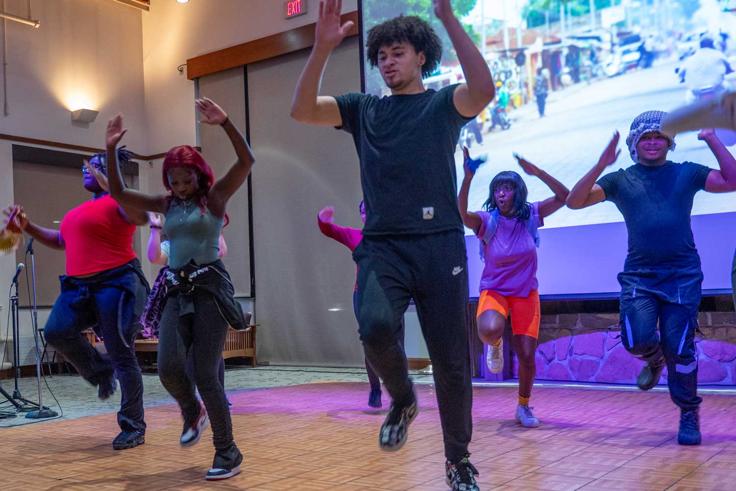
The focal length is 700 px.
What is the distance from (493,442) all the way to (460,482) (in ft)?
4.82

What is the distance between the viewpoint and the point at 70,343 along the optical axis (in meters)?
4.01

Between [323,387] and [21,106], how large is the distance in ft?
20.1

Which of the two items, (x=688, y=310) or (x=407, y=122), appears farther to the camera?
(x=688, y=310)

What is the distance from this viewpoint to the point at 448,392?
251 centimetres

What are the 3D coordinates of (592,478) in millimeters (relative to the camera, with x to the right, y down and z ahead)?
(962, 999, 2984)

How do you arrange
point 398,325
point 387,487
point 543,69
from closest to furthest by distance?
point 398,325 < point 387,487 < point 543,69

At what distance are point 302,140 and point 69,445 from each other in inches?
246

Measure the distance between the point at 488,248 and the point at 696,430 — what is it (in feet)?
5.49

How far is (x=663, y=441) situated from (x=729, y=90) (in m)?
2.46

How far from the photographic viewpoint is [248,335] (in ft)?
32.7

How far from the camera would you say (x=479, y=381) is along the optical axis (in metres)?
7.01

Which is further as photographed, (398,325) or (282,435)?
(282,435)

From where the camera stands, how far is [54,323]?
4000mm

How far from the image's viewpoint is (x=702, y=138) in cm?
346

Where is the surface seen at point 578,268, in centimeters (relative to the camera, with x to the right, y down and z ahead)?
(196, 22, 648)

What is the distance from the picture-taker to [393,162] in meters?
2.46

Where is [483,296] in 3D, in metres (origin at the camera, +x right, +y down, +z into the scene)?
(0.75, 0.33, 4.55)

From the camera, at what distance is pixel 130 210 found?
11.7 feet

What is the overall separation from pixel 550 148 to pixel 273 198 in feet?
15.7

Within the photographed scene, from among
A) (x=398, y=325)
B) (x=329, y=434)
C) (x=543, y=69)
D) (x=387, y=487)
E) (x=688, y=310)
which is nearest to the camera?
(x=398, y=325)

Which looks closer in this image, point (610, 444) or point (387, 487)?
point (387, 487)

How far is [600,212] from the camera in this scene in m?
6.30
